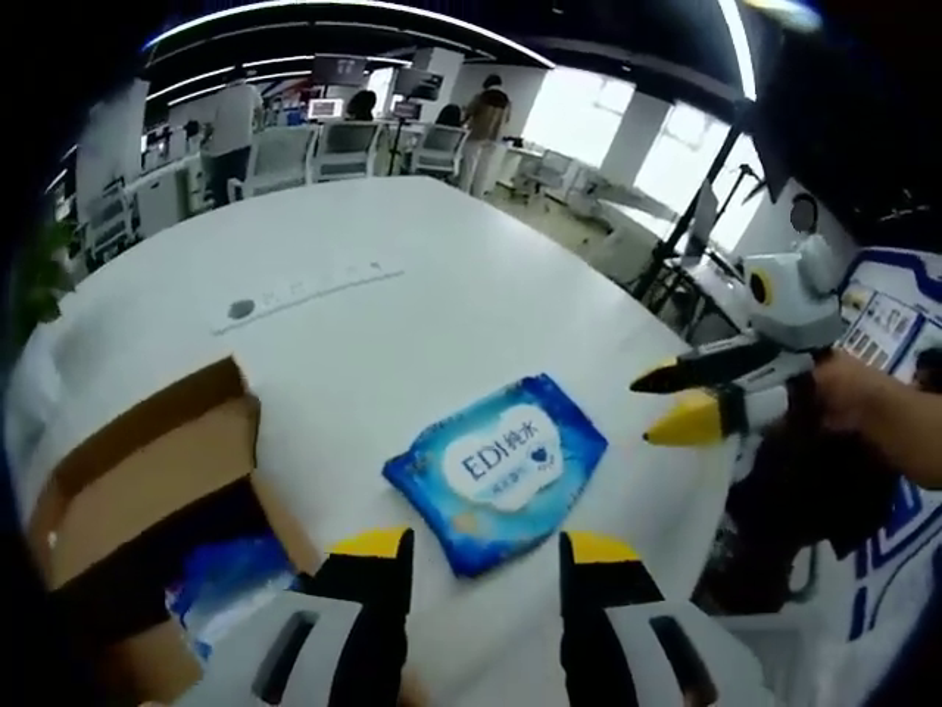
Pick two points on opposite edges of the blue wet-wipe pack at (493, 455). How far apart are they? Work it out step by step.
True size ≈ 12.4 cm
Edge pixels: (460, 410), (550, 533)
Apparent size = √((550 - 460)² + (533 - 410)²) = 152 px
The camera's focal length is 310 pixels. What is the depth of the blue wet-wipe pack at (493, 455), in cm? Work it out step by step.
Distance = focal length × true size / apparent size = 310 × 12.4 / 152 = 25.3 cm
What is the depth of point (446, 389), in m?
0.321
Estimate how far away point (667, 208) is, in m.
3.198
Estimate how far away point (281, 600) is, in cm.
4.4
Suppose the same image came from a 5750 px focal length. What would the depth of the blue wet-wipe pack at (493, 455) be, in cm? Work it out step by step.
Distance = focal length × true size / apparent size = 5750 × 12.4 / 152 = 469.1 cm
